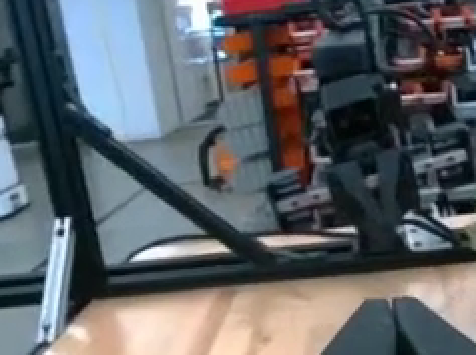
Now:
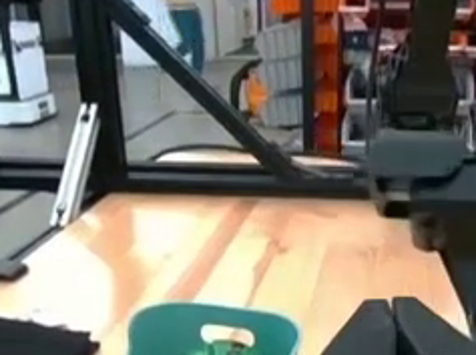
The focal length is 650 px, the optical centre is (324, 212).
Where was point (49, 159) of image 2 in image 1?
[29, 274]
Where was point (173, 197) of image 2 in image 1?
[155, 296]
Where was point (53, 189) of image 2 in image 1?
[36, 303]
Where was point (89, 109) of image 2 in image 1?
[63, 223]
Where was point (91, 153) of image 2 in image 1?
[70, 265]
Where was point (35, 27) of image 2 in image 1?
out of view
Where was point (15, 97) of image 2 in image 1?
out of view
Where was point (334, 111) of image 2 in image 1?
[302, 170]
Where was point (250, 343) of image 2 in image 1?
out of view
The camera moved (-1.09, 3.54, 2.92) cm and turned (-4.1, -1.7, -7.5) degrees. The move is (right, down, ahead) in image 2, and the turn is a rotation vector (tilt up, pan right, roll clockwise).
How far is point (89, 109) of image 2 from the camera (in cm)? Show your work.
Match in image 1: (63, 223)
Lens distortion: small
With the camera's turn undone = (63, 223) rotated by (4.1, 1.7, 7.5) degrees = (88, 144)
Shift in y = 144 - 109 = 35 px
Pixels from centre = 144 - 212 = -68 px
Depth = (focal length * move down - pixels from centre * move ahead) / shift = (650 * 3.54 - (-68) * 2.92) / 35 = (2301 - (-198.56)) / 35 = 2499.56 / 35 = 71.4 cm
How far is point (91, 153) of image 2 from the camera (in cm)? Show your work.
Match in image 1: (70, 265)
Lens distortion: small
With the camera's turn undone = (70, 265) rotated by (4.1, 1.7, 7.5) degrees = (91, 186)
Shift in y = 186 - 153 = 33 px
Pixels from centre = 186 - 212 = -26 px
Depth = (focal length * move down - pixels from centre * move ahead) / shift = (650 * 3.54 - (-26) * 2.92) / 33 = (2301 - (-75.92)) / 33 = 2376.92 / 33 = 72.0 cm
